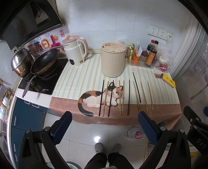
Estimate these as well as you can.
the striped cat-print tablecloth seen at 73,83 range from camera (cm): 47.8
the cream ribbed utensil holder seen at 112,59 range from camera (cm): 34.9
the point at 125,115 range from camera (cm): 36.7
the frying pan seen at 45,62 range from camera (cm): 53.1
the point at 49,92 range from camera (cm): 44.5
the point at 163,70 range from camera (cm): 50.1
